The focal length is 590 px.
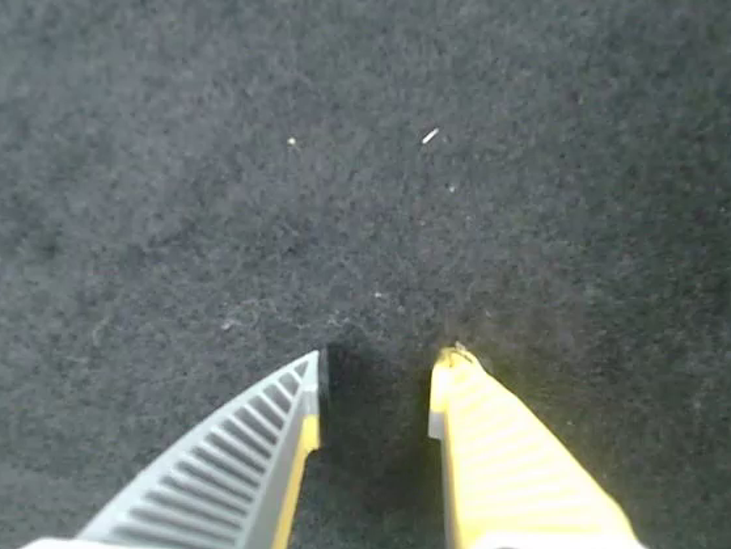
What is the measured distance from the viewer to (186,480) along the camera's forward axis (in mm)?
86

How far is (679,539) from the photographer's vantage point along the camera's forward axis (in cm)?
13.2

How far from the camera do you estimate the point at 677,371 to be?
119 millimetres

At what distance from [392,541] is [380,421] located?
0.030m

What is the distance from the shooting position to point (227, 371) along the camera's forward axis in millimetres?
123

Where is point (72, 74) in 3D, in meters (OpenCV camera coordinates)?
(-0.054, -0.037, 0.110)

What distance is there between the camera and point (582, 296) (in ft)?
0.384

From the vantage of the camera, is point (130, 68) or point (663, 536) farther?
point (663, 536)

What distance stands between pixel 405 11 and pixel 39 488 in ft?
0.413

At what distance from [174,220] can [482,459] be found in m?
0.071

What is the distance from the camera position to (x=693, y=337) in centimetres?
11.8

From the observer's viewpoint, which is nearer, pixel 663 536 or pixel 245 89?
pixel 245 89

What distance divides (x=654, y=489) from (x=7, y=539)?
14.6cm

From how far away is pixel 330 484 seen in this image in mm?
131

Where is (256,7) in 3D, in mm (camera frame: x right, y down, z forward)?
(-19, -47, 105)

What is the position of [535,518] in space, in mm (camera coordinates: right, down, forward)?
(22, 32, 79)

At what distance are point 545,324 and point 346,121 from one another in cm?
5.6

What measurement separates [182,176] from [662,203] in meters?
0.090

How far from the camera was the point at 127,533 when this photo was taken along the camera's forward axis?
7.7 centimetres

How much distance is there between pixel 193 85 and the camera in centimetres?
11.0
